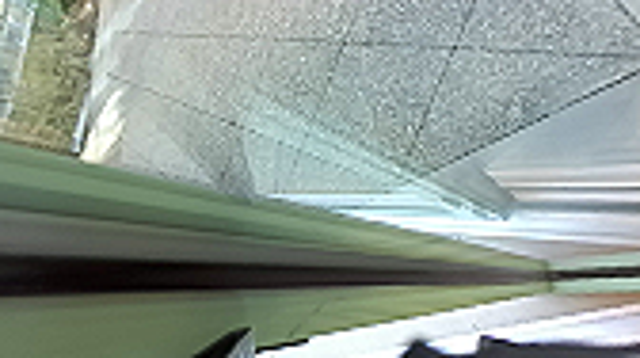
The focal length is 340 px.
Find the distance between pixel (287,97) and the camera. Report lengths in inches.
The depth is 57.7 inches.

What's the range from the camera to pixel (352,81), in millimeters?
Around 1284 millimeters.

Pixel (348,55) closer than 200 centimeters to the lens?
Yes

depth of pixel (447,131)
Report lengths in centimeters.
108.4 centimeters or so.

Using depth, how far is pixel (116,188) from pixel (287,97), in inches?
53.0 inches

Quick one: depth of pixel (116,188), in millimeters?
Its depth is about 168 millimeters.

